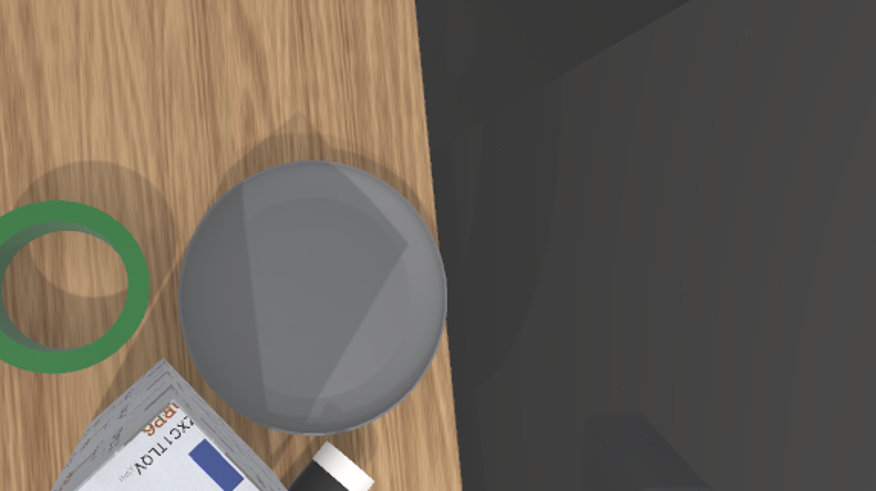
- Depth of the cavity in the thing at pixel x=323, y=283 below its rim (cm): 1.5
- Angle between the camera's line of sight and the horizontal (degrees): 66
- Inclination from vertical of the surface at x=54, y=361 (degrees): 90
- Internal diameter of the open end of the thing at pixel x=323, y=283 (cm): 18.7
